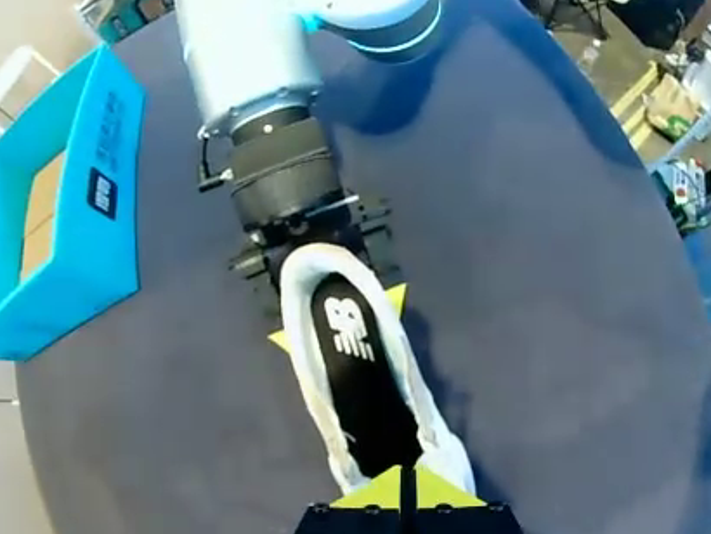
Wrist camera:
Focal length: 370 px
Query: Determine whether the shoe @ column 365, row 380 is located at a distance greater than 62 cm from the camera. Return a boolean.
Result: false
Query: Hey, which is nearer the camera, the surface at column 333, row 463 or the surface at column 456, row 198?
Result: the surface at column 333, row 463
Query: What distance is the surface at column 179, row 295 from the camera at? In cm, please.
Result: 37.5 cm
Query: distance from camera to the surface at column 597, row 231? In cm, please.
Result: 33.9 cm
